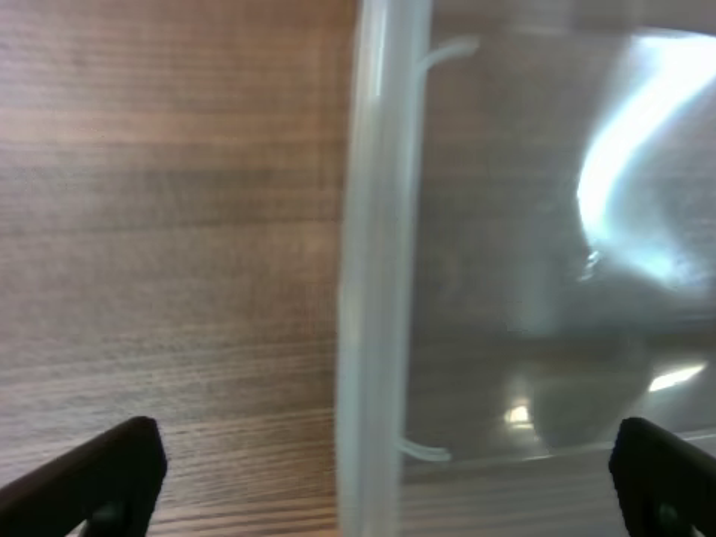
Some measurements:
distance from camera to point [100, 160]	5.5 inches
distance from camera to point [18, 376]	6.0 inches
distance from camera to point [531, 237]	6.6 inches
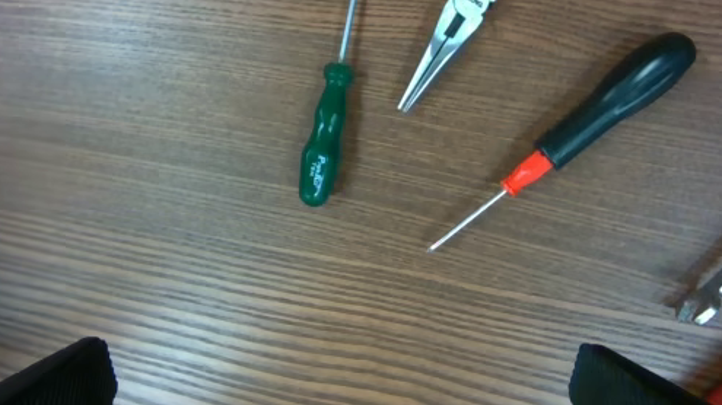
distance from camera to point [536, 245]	9.6 inches
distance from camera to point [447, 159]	9.7 inches
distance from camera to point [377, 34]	9.5 inches
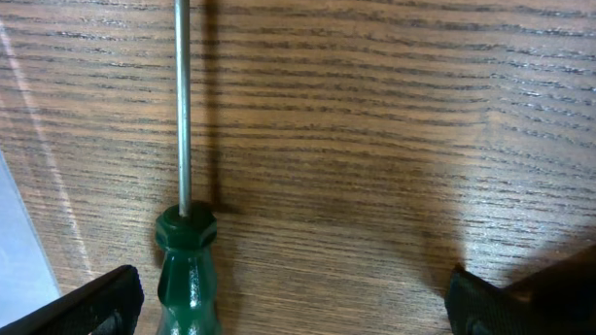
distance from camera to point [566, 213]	3.4 inches
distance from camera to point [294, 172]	3.3 inches
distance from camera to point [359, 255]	3.8 inches
